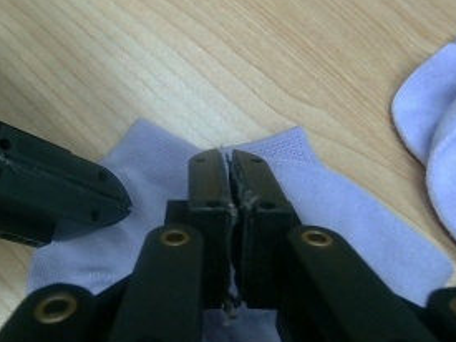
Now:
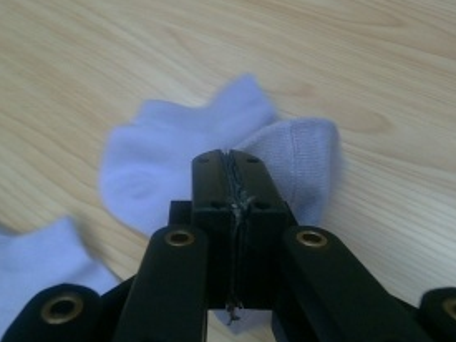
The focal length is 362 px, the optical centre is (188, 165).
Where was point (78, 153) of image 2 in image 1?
[261, 66]
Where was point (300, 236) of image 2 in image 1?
on the gripper
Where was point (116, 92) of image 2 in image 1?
[314, 4]
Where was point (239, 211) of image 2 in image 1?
on the gripper
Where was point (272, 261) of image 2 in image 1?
on the gripper
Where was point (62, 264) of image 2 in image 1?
hidden
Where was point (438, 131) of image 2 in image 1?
out of view
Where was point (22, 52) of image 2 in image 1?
out of view
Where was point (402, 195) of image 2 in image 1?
out of view
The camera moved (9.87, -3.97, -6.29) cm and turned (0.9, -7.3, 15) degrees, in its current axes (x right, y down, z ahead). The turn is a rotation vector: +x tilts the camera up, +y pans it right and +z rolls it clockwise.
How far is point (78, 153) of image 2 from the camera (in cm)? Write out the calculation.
In image 1: (261, 66)
Lens distortion: small
Corrected for the turn = (261, 66) rotated by (-0.9, 7.3, -15) degrees = (281, 47)
Shift in x = 281 − 78 = 203 px
Pixels from centre = 281 − 188 = 93 px
Depth = (focal length × move right − pixels from centre × move ahead) / shift = (362 × 9.87 − 93 × (-6.29)) / 203 = (3572.94 − (-584.97)) / 203 = 4157.91 / 203 = 20.5 cm
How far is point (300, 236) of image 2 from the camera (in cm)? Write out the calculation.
In image 1: it moves with the camera, so can't triangulate
Estimated depth ≈ 7.2 cm
